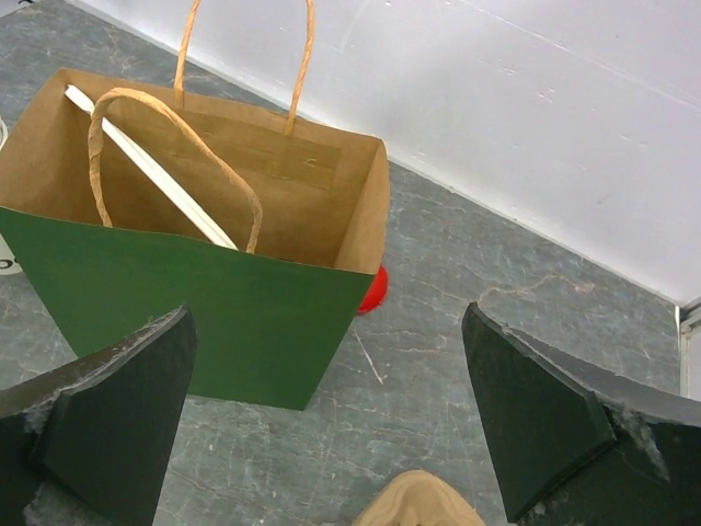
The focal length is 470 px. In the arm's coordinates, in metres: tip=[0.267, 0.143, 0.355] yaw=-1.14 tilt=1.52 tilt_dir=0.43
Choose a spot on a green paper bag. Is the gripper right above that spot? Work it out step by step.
Green paper bag: at (273, 300)
Spot straight below the gripper: (256, 507)
Gap right in the image ≈ -0.012 m, ignoring height (the point only appears right of the landing spot because of the viewpoint)
Gap up in the image ≈ 0.081 m
Image right, in the arm's axes = (cos(yaw), sin(yaw)) = (cos(-1.14), sin(-1.14)) = (0.418, -0.909)
Image up, in the arm's axes = (-sin(yaw), cos(yaw)) = (0.909, 0.418)
Move = gap right × image right + gap up × image up = -0.012 × (0.418, -0.909) + 0.081 × (0.909, 0.418) = (0.069, 0.045) m
New position = tip + move = (0.267, 0.143) + (0.069, 0.045) = (0.336, 0.188) m
Length of the move = √(0.069² + 0.045²) = 0.082 m
Lined up (within 0.02 m)? 0.082 ≥ 0.02, so no
